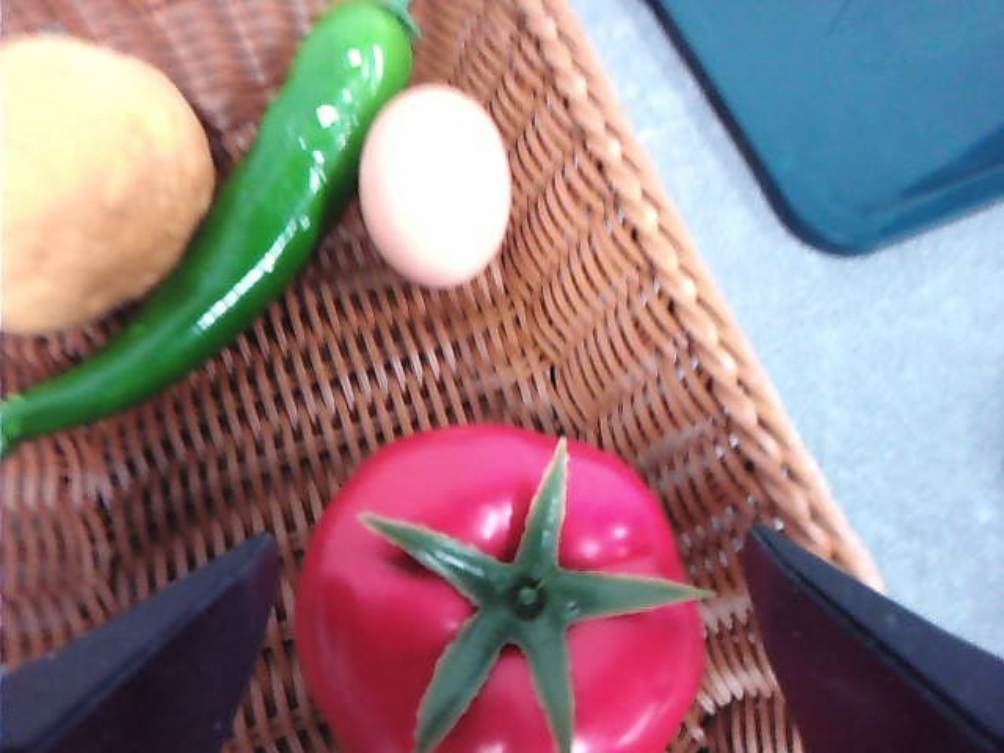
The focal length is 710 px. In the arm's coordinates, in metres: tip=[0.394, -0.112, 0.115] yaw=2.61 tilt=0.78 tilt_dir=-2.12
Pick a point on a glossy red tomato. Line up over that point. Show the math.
Glossy red tomato: pixel (502, 603)
Spot straight below the gripper: (519, 554)
Gap right in the picture ≈ -0.003 m
Gap up in the picture ≈ -0.007 m
Picture right, in the arm's axes = (cos(yaw), sin(yaw)) = (cos(2.61), sin(2.61)) = (-0.862, 0.507)
Picture up, in the arm's axes = (-sin(yaw), cos(yaw)) = (-0.507, -0.862)
Move = gap right * picture right + gap up * picture up = -0.003 * (-0.862, 0.507) + (-0.007) * (-0.507, -0.862) = (0.006, 0.005) m
New position = tip + move = (0.394, -0.112) + (0.006, 0.005) = (0.400, -0.107) m
Length of the move = sqrt(0.006^2 + 0.005^2) = 0.008 m
Already lined up (within 0.02 m)? 0.008 < 0.02, so yes
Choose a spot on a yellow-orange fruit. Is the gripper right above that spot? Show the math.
Yellow-orange fruit: pixel (93, 181)
Spot straight below the gripper: (519, 554)
Gap right in the picture ≈ -0.097 m
Gap up in the picture ≈ 0.087 m
Picture right, in the arm's axes = (cos(yaw), sin(yaw)) = (cos(2.61), sin(2.61)) = (-0.862, 0.507)
Picture up, in the arm's axes = (-sin(yaw), cos(yaw)) = (-0.507, -0.862)
Move = gap right * picture right + gap up * picture up = -0.097 * (-0.862, 0.507) + 0.087 * (-0.507, -0.862) = (0.040, -0.124) m
New position = tip + move = (0.394, -0.112) + (0.040, -0.124) = (0.434, -0.236) m
Length of the move = sqrt(0.040^2 + (-0.124)^2) = 0.130 m
Lined up (within 0.02 m)? 0.130 >= 0.02, so no
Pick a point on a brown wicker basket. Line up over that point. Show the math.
Brown wicker basket: pixel (629, 314)
Spot straight below the gripper: (519, 554)
Gap right in the picture ≈ 0.030 m
Gap up in the picture ≈ 0.069 m
Picture right, in the arm's axes = (cos(yaw), sin(yaw)) = (cos(2.61), sin(2.61)) = (-0.862, 0.507)
Picture up, in the arm's axes = (-sin(yaw), cos(yaw)) = (-0.507, -0.862)
Move = gap right * picture right + gap up * picture up = 0.030 * (-0.862, 0.507) + 0.069 * (-0.507, -0.862) = (-0.061, -0.044) m
New position = tip + move = (0.394, -0.112) + (-0.061, -0.044) = (0.333, -0.156) m
Length of the move = sqrt((-0.061)^2 + (-0.044)^2) = 0.075 m
Already lined up (within 0.02 m)? 0.075 >= 0.02, so no
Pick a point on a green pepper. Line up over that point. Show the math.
Green pepper: pixel (251, 236)
Spot straight below the gripper: (519, 554)
Gap right in the picture ≈ -0.074 m
Gap up in the picture ≈ 0.097 m
Picture right, in the arm's axes = (cos(yaw), sin(yaw)) = (cos(2.61), sin(2.61)) = (-0.862, 0.507)
Picture up, in the arm's axes = (-sin(yaw), cos(yaw)) = (-0.507, -0.862)
Move = gap right * picture right + gap up * picture up = -0.074 * (-0.862, 0.507) + 0.097 * (-0.507, -0.862) = (0.015, -0.121) m
New position = tip + move = (0.394, -0.112) + (0.015, -0.121) = (0.409, -0.233) m
Length of the move = sqrt(0.015^2 + (-0.121)^2) = 0.122 m
Already lined up (within 0.02 m)? 0.122 >= 0.02, so no
